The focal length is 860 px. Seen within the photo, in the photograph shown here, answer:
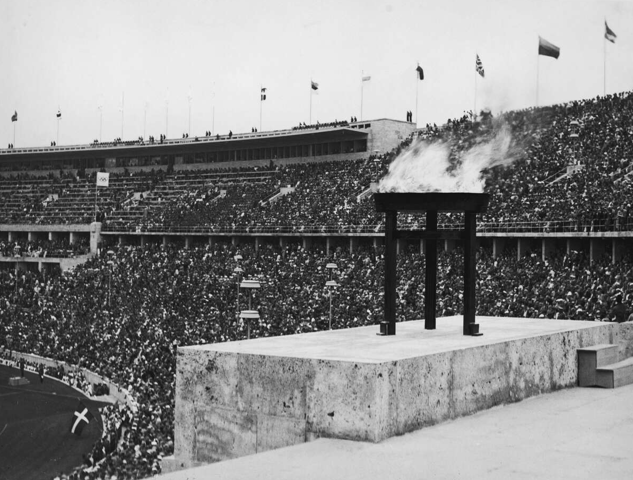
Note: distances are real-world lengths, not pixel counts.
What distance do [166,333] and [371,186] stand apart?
19165 mm

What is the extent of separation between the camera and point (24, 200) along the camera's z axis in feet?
251

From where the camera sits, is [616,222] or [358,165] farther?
[358,165]

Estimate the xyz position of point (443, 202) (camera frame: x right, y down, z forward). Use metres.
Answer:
(2.27, -0.68, 15.26)

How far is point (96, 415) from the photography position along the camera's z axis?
29272 mm

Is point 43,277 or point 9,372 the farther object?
point 43,277

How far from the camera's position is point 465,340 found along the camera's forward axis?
45.9ft

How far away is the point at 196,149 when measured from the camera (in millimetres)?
73373

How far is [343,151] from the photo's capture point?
6396 centimetres

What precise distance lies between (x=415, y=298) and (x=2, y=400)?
16448 millimetres

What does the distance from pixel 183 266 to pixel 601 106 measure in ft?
81.1

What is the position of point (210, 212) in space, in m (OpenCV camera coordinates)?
(-7.33, -1.89, 59.13)

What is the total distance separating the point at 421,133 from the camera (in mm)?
55525

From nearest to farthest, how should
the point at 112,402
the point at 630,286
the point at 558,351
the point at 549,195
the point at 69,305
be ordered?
the point at 558,351 → the point at 630,286 → the point at 112,402 → the point at 549,195 → the point at 69,305

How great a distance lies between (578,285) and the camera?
27.5 metres

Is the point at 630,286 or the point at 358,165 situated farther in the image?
the point at 358,165

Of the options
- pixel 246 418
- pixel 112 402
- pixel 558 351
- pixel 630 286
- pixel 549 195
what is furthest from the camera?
pixel 549 195

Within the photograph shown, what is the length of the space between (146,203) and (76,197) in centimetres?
933

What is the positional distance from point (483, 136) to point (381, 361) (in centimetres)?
1043

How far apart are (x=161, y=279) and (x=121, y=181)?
93.8 ft

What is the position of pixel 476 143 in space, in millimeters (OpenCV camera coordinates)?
(3483, -2100, 18670)

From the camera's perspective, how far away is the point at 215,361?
476 inches

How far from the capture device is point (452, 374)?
12.2m
